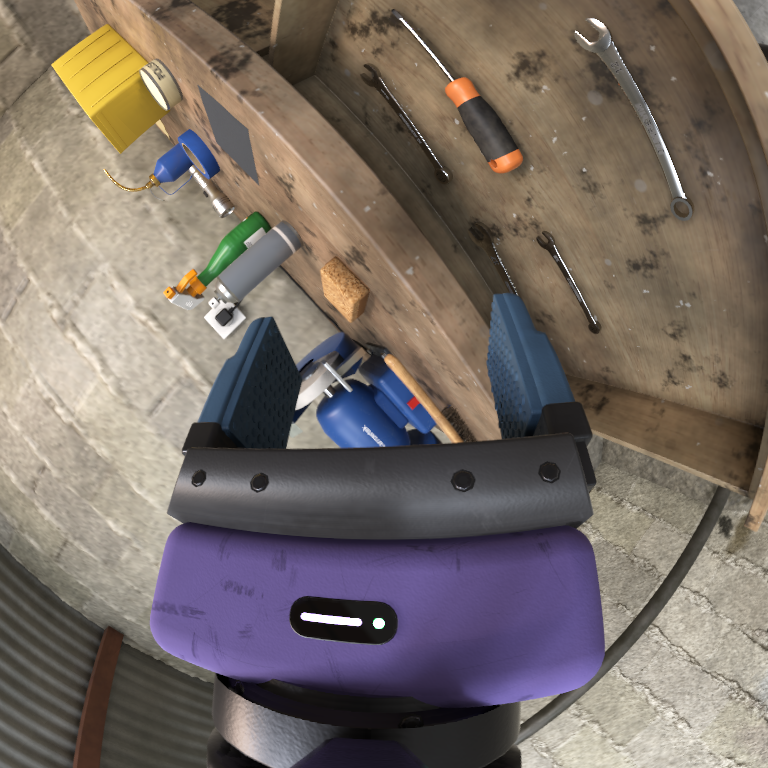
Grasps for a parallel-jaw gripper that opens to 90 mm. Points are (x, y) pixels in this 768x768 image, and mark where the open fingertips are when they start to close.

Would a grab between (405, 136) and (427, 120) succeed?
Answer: Yes

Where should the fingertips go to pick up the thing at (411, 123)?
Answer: [[401, 133], [424, 116]]

